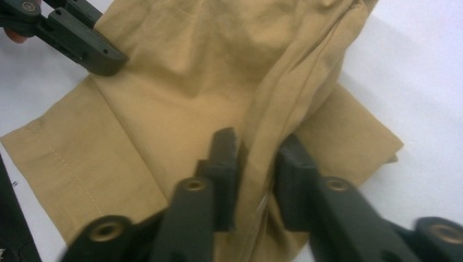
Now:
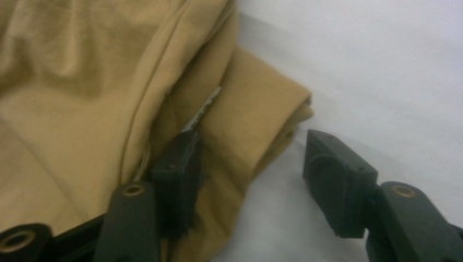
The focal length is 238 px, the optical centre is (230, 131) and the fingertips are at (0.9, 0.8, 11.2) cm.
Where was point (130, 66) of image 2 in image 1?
[235, 75]
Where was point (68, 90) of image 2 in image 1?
[171, 83]
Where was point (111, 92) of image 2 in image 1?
[209, 93]
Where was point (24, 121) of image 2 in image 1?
[129, 101]
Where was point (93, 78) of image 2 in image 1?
[196, 77]
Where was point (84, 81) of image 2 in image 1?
[189, 79]
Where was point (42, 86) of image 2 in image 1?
[148, 74]
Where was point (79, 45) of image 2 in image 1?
[195, 47]
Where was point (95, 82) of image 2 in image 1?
[197, 81]
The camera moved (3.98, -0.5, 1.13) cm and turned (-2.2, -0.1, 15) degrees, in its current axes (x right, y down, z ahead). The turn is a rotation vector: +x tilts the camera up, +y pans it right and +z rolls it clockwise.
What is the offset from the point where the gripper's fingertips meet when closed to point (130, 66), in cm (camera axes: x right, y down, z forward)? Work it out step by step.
Match in image 1: (235, 75)
Lens distortion: small
Without the rotation = (235, 75) rotated by (2.2, 0.1, -15) degrees = (219, 66)
Shift in x = 219 - 130 = 89 px
Pixels from centre = 219 - 230 = -11 px
Depth = (focal length × move right - pixels from centre × move ahead) / shift = (238 × 3.98 - (-11) × 1.13) / 89 = (947.24 - (-12.43)) / 89 = 959.67 / 89 = 10.8 cm
Right of the camera = (x - centre x) × depth / focal length = (130 - 230) × 10.8 / 238 = -4.5 cm
Down from the camera = (y - centre y) × depth / focal length = (66 - 131) × 10.8 / 238 = -2.9 cm
From the fingertips = (right, down, depth) - fingertips = (-4.5, -2.9, 10.8) - (0.9, 0.8, 11.2) = (-5.4, -3.7, -0.4) cm
If I closed now, would that point be between the fingertips? no
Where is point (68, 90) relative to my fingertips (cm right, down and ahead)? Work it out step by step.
Match in image 1: (171, 83)
Lens distortion: small
Without the rotation = (171, 83) rotated by (2.2, 0.1, -15) degrees = (159, 91)
Shift in x = 159 - 68 = 91 px
Pixels from centre = 159 - 230 = -71 px
Depth = (focal length × move right - pixels from centre × move ahead) / shift = (238 × 3.98 - (-71) × 1.13) / 91 = (947.24 - (-80.23)) / 91 = 1027.47 / 91 = 11.3 cm
Right of the camera = (x - centre x) × depth / focal length = (68 - 230) × 11.3 / 238 = -7.7 cm
Down from the camera = (y - centre y) × depth / focal length = (90 - 131) × 11.3 / 238 = -1.9 cm
From the fingertips = (right, down, depth) - fingertips = (-7.7, -1.9, 11.3) - (0.9, 0.8, 11.2) = (-8.6, -2.7, 0.1) cm
If I closed now, would that point be between the fingertips? no
